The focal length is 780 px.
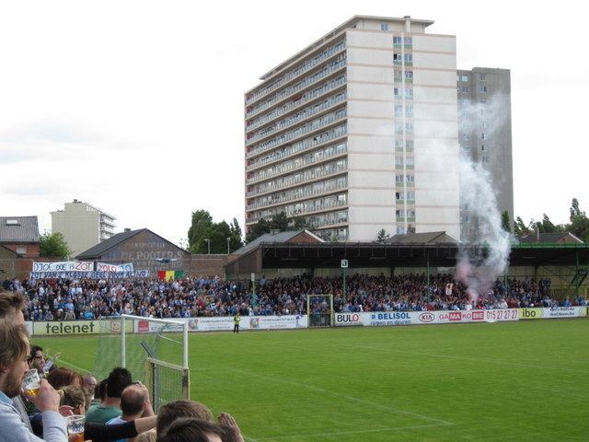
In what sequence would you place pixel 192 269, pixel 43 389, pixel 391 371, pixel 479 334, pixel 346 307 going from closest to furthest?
pixel 43 389 < pixel 391 371 < pixel 479 334 < pixel 346 307 < pixel 192 269

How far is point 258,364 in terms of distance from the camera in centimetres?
2867

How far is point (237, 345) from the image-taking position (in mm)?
37812

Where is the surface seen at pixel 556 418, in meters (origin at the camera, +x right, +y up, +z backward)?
(5.43, -4.09, -16.27)

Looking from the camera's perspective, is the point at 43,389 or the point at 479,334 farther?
the point at 479,334

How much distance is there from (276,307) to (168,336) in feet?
142

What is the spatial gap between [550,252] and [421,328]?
22.5 m

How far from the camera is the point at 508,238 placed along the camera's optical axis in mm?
64188

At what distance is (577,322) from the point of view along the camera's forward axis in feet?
175

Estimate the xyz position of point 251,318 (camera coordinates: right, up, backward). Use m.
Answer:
(-2.83, -6.42, -51.84)

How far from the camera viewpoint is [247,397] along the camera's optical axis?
20.3 m

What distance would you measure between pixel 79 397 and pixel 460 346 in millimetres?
29543

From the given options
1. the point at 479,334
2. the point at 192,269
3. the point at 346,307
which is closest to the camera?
the point at 479,334

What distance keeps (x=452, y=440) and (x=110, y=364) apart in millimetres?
6978

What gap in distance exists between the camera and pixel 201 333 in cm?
4847

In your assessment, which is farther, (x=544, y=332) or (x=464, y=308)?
(x=464, y=308)

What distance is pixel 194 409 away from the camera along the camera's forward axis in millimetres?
4188

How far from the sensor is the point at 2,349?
3875 millimetres

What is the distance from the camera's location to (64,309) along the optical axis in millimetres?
49125

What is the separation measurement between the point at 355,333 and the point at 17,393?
1656 inches

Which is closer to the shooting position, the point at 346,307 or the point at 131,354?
the point at 131,354

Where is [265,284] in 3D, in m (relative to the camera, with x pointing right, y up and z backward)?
(-2.31, -5.09, -62.47)

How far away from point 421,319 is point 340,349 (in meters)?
23.2
